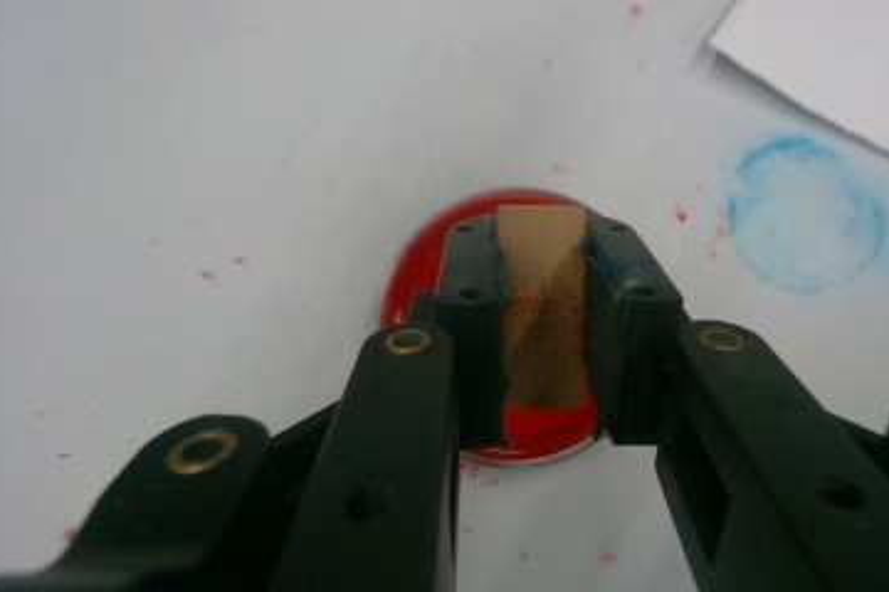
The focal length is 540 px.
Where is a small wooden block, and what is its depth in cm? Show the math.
Location: (539, 228)
Endpoints: (540, 205), (540, 408)
Size in pixels = 408 - 205 = 203 px
True size ≈ 3.9 cm
Distance from the camera = focal length × true size / size in pixels = 540 × 3.9 / 203 = 10.4 cm
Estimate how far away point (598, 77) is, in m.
0.175
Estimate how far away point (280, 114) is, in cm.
18.4
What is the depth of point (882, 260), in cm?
15.9
